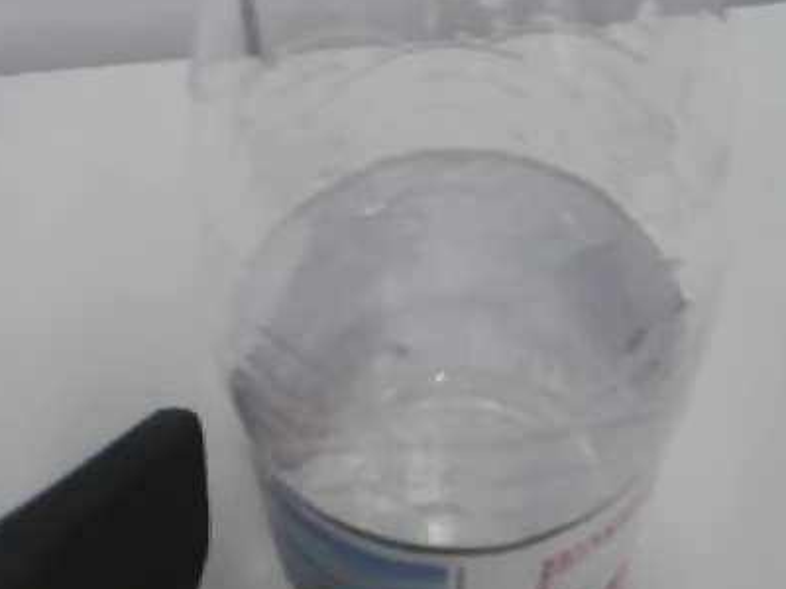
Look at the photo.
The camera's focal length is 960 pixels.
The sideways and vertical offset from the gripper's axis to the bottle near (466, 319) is 20 mm left and 62 mm down.
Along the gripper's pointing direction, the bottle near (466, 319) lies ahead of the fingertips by 156 mm.
